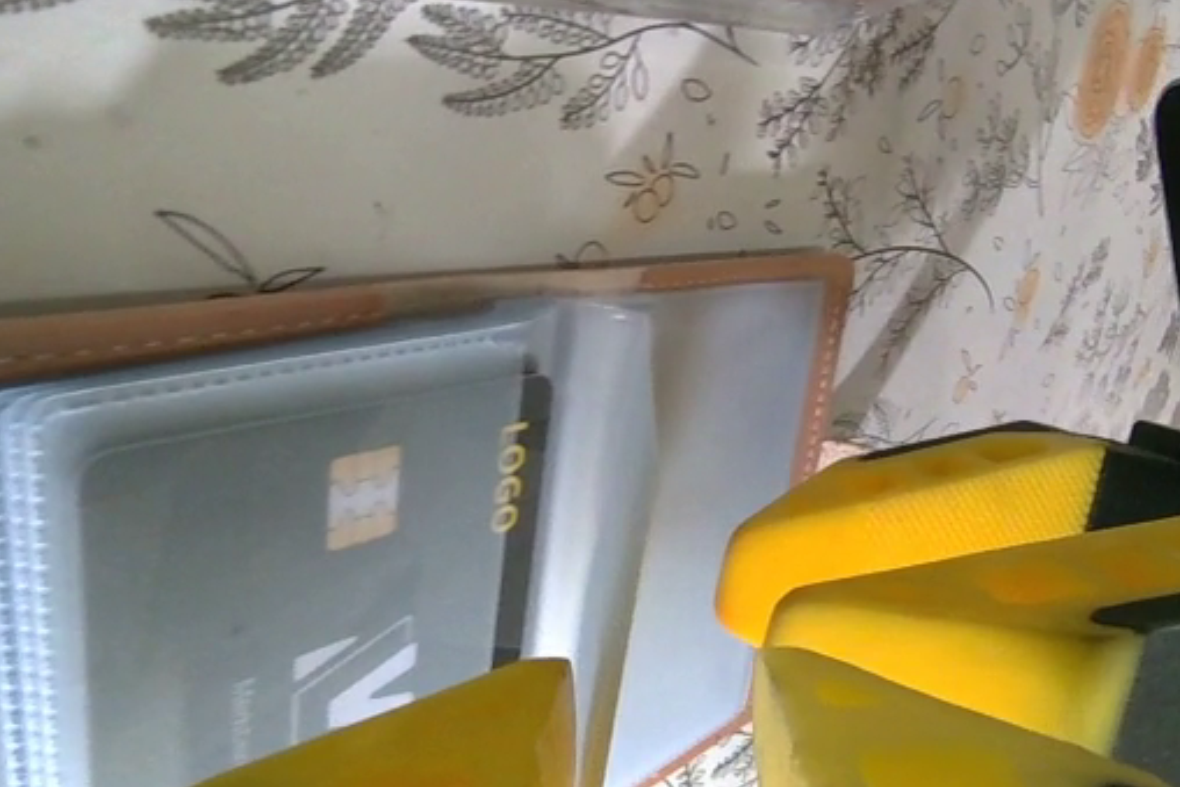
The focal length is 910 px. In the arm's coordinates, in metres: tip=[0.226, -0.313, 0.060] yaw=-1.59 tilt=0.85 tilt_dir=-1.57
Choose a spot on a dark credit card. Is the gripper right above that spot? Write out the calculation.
Dark credit card: pixel (337, 562)
Going straight down, the gripper lands at: (464, 568)
Error right in the picture ~ -0.016 m
Error up in the picture ~ 0.011 m
Picture right, in the arm's axes = (cos(yaw), sin(yaw)) = (cos(-1.59), sin(-1.59)) = (-0.019, -1.000)
Picture up, in the arm's axes = (-sin(yaw), cos(yaw)) = (1.000, -0.019)
Move = error right * picture right + error up * picture up = -0.016 * (-0.019, -1.000) + 0.011 * (1.000, -0.019) = (0.011, 0.016) m
New position = tip + move = (0.226, -0.313) + (0.011, 0.016) = (0.237, -0.297) m
Distance to move = sqrt(0.011**2 + 0.016**2) = 0.019 m
Lined up (within 0.02 m)? 0.019 < 0.02, so yes
